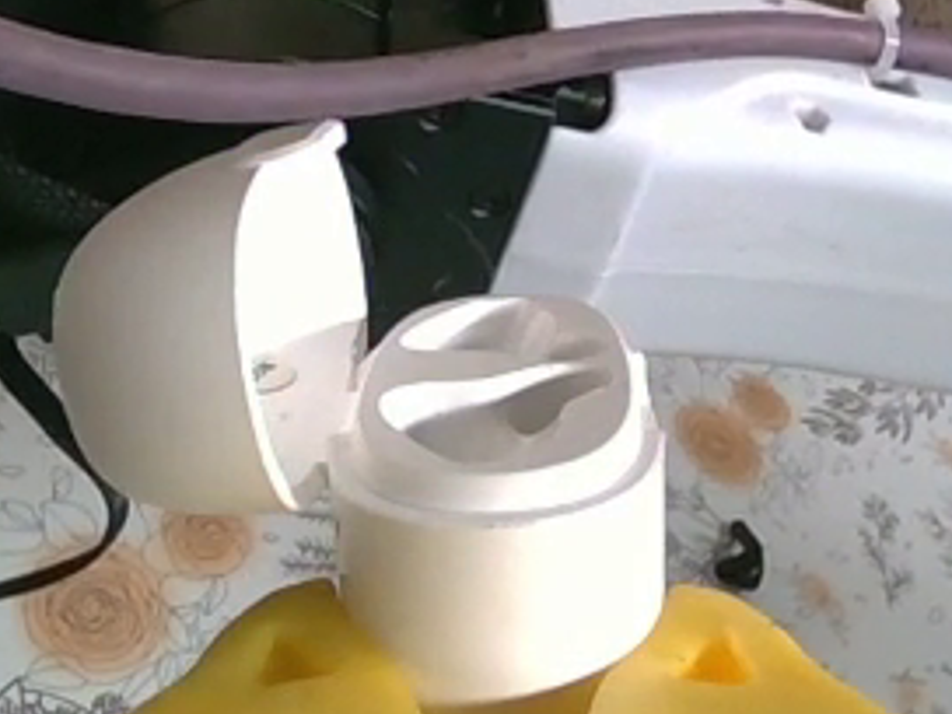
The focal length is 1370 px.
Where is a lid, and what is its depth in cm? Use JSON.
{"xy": [211, 295], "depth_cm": 8.8}
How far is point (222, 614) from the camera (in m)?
0.387
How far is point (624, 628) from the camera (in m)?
0.080
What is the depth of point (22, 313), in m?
0.215
